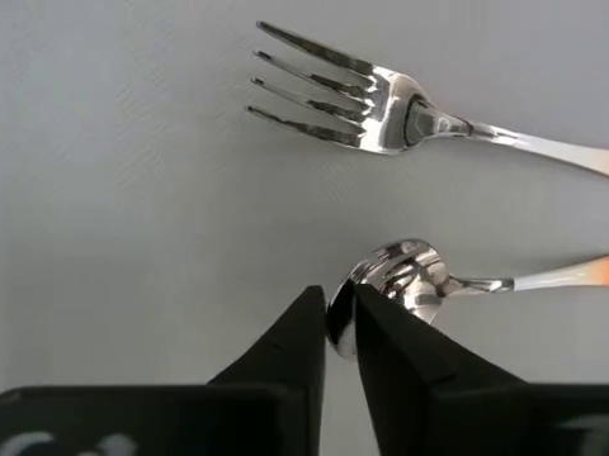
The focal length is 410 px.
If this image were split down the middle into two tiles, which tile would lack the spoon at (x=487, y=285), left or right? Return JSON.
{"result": "left"}

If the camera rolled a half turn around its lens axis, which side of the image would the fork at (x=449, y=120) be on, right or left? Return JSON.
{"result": "left"}

